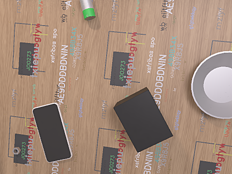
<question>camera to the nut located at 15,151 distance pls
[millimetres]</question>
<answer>About 519 millimetres</answer>
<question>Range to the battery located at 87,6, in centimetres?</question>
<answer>About 45.7 centimetres</answer>
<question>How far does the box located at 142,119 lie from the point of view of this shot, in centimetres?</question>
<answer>About 40.3 centimetres</answer>
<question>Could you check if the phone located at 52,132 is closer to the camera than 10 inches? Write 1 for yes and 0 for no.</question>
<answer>0</answer>
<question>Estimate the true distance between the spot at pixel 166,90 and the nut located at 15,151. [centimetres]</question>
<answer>About 40.3 centimetres</answer>
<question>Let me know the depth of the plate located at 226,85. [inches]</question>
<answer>About 18.2 inches</answer>
